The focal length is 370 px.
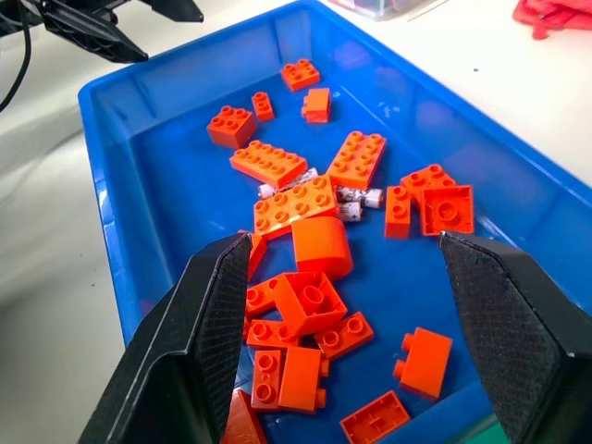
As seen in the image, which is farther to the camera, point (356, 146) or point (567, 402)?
point (356, 146)

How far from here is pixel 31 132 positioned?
38.8 centimetres

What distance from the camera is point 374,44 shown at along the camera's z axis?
0.277m

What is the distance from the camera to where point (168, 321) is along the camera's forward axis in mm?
63

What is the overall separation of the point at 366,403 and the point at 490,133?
16.3cm

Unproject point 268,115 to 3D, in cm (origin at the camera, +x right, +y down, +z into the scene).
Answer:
(-2.1, -9.6, 33.1)

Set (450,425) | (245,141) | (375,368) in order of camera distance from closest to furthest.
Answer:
(450,425) → (375,368) → (245,141)

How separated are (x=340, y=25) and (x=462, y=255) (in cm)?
27.2

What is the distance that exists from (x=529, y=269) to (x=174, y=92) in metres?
0.338

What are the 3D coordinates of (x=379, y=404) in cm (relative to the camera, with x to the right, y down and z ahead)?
(4.1, 8.7, 17.1)

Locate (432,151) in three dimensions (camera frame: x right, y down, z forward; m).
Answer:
(0.099, -0.050, 0.256)

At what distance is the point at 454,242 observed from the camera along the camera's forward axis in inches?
3.68

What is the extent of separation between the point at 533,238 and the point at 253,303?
0.543ft

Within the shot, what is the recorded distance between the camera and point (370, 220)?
0.820 ft

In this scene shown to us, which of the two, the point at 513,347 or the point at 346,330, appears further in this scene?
the point at 346,330

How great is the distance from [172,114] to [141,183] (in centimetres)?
8.6

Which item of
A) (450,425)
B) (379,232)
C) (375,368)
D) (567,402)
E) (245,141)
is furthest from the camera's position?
(245,141)

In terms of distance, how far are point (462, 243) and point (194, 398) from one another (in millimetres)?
69

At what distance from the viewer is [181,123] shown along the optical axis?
348mm

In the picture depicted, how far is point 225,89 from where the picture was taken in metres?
0.362

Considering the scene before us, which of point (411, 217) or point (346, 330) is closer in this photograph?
point (346, 330)

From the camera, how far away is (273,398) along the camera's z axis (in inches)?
7.06

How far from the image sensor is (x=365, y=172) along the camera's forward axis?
0.251 m
